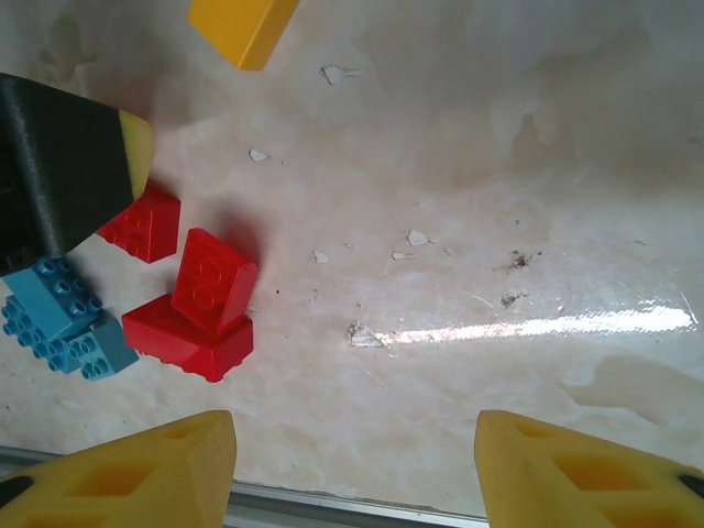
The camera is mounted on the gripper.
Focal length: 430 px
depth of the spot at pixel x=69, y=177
14.8 cm or so.

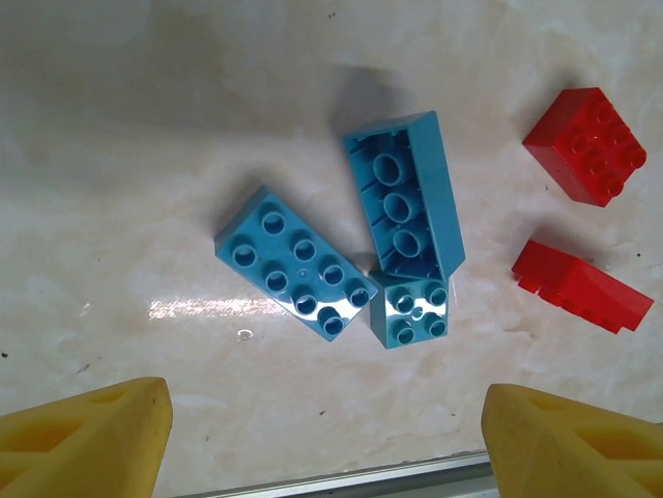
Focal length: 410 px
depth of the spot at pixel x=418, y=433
23.4 cm or so.

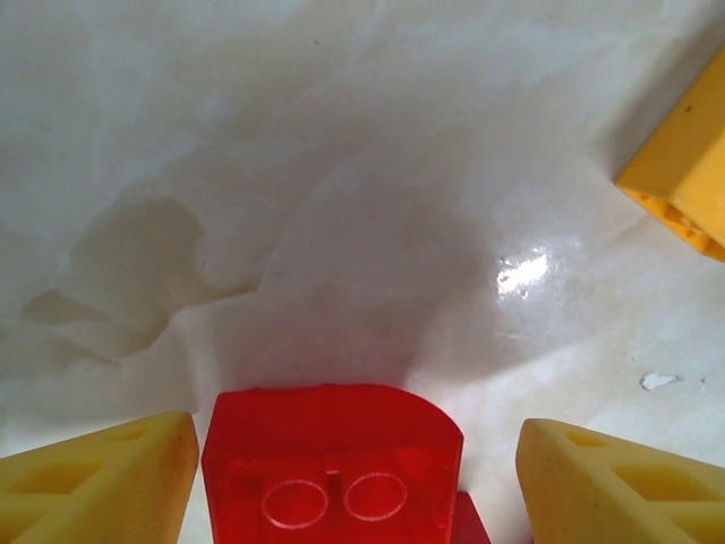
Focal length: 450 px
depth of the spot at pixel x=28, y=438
9.8 cm or so.

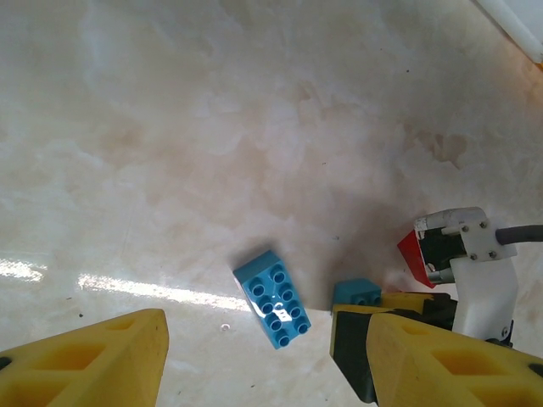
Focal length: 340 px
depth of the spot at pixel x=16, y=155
16.8 cm or so.

